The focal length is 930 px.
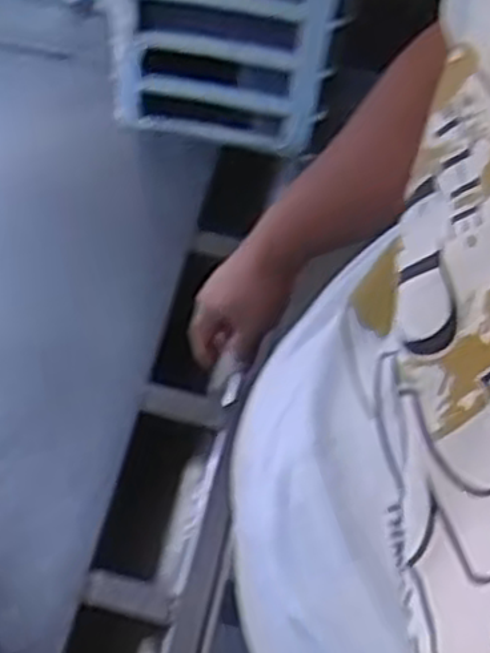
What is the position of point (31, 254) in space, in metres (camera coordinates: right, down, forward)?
(-0.226, -0.076, 0.965)

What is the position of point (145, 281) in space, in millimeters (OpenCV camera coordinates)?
(-102, -47, 946)

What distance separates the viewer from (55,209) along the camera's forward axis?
98.7cm

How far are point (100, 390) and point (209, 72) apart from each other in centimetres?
33.9

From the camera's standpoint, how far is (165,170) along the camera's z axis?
1.006 meters

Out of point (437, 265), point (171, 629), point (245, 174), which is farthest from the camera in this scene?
point (245, 174)

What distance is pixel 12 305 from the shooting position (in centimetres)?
93.3

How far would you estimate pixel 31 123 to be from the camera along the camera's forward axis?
102.0cm

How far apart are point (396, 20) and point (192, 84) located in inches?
8.52

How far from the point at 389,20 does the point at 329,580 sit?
0.695m

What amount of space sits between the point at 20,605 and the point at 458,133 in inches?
23.08

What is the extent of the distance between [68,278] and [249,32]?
308 millimetres

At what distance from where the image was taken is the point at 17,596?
76.7 centimetres

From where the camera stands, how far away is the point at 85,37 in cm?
108.3

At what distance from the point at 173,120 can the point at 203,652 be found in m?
0.539

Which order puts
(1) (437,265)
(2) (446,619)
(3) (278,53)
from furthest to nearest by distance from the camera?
(3) (278,53), (1) (437,265), (2) (446,619)

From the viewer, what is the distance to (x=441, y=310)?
333mm

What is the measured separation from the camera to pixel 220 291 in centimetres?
73.5

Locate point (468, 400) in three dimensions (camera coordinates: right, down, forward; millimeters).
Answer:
(73, 24, 317)

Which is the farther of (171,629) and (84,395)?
(84,395)

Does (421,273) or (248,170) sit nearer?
(421,273)

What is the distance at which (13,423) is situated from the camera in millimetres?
867

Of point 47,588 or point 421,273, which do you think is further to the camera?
point 47,588
